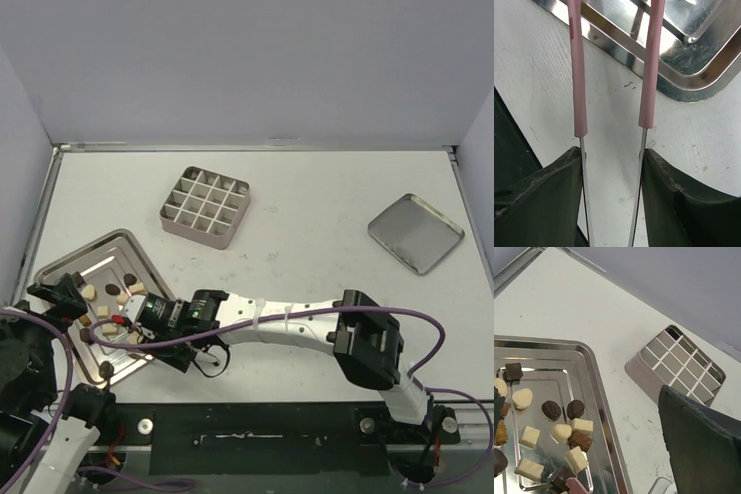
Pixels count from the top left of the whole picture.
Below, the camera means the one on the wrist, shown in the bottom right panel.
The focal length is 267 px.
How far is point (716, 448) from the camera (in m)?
0.080
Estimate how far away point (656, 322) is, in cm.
72.5
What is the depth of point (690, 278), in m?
0.702
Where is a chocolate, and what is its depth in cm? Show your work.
Location: (561, 432)
Opposite edges: (550, 433), (571, 433)
Size in the image = 571 - 550 = 21 px
Physical size: about 3.3 cm
Distance = focal length * physical size / size in the image = 267 * 3.3 / 21 = 42.0 cm
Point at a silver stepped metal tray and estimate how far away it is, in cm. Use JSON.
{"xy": [523, 340], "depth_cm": 50.0}
